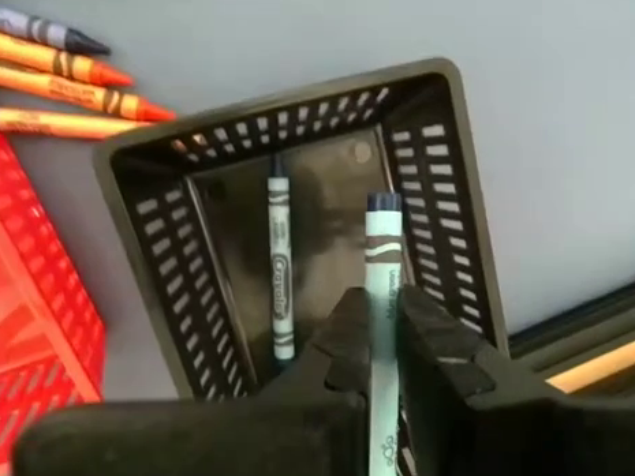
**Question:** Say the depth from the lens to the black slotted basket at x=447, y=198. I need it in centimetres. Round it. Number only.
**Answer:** 16

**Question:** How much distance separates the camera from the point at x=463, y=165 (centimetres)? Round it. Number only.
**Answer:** 14

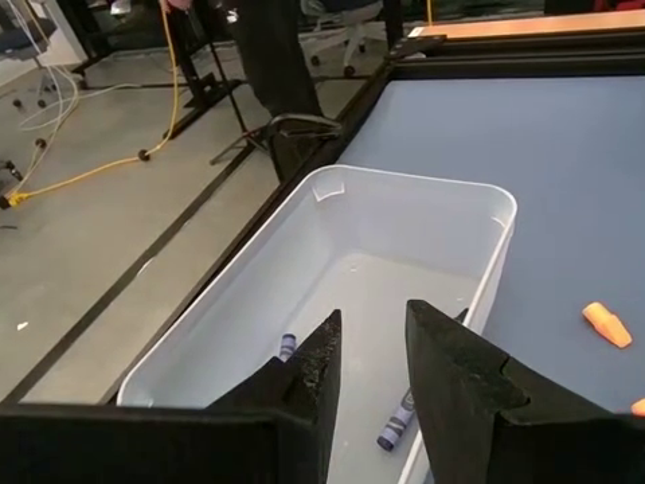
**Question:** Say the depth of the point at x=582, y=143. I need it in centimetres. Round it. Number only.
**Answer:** 34

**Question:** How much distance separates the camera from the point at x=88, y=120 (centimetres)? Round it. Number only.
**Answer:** 319

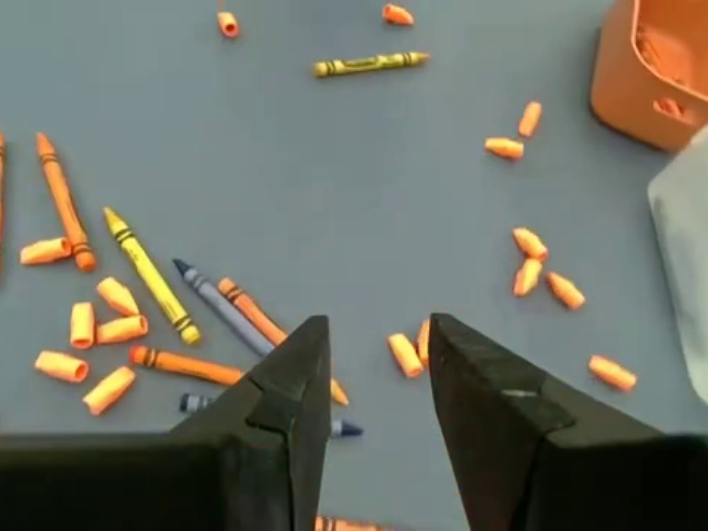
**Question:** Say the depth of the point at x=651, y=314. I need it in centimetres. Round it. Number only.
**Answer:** 32

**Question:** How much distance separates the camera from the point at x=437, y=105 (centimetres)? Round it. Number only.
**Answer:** 35

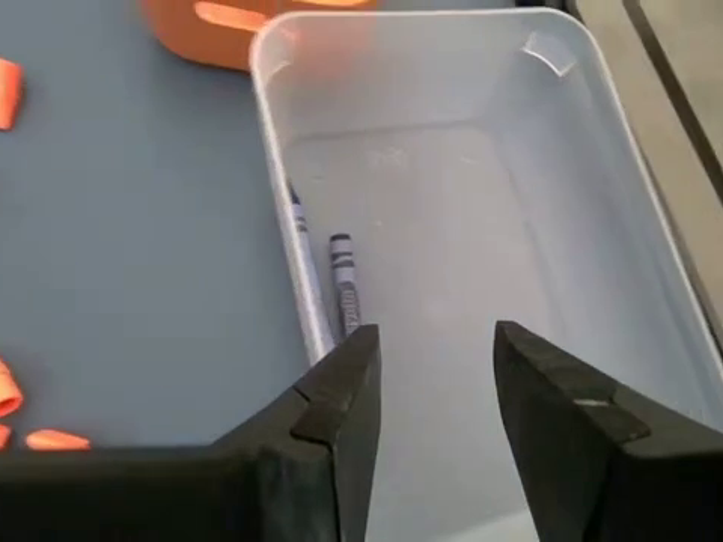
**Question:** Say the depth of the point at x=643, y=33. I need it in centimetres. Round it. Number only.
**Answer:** 146

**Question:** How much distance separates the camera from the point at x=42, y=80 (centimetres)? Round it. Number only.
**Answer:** 20

